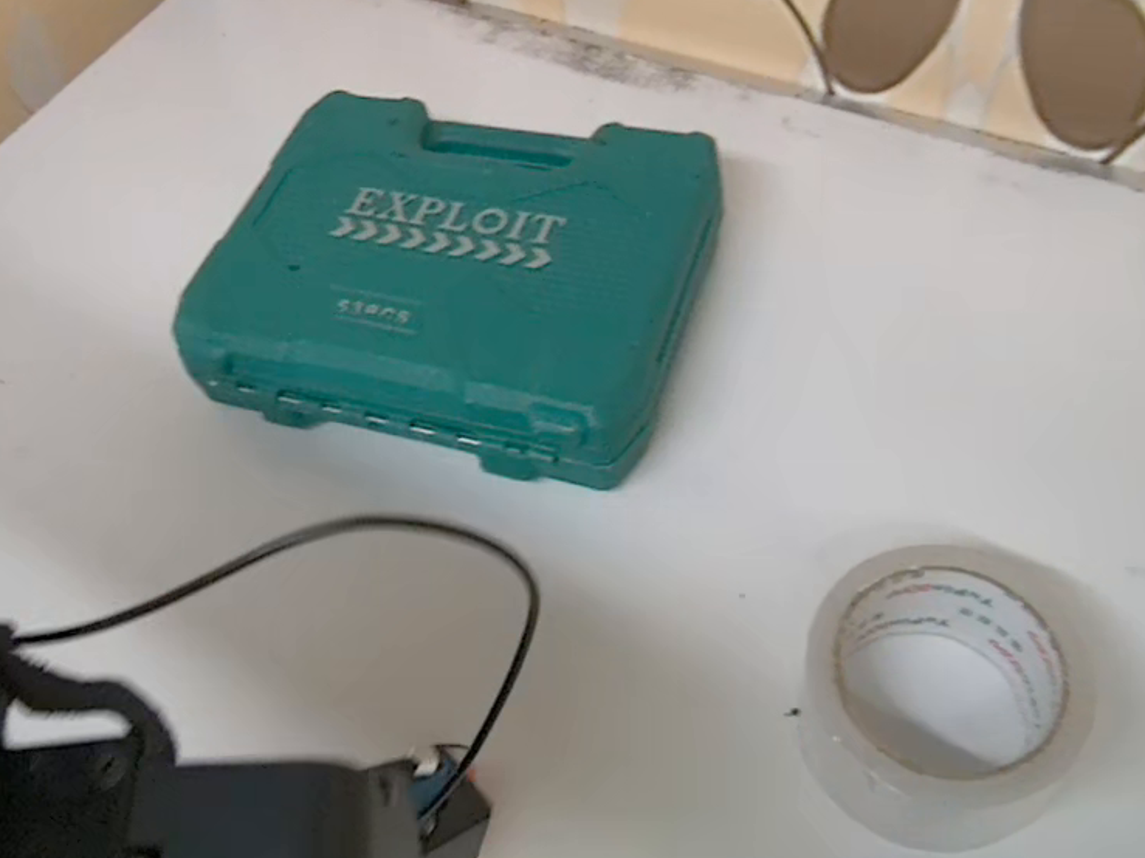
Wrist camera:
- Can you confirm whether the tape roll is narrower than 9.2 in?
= Yes.
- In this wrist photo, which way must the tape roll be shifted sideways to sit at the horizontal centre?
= left
